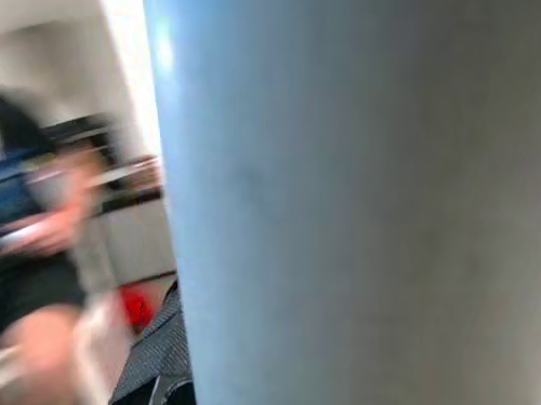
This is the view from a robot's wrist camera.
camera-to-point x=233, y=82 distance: 45 millimetres.
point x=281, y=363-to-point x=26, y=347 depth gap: 824 millimetres.
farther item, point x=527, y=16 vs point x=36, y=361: Point x=36, y=361.
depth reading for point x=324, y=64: 40 millimetres.
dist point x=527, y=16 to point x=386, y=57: 13 millimetres.
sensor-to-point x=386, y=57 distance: 39 millimetres.
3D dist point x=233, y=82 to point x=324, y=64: 10 millimetres.
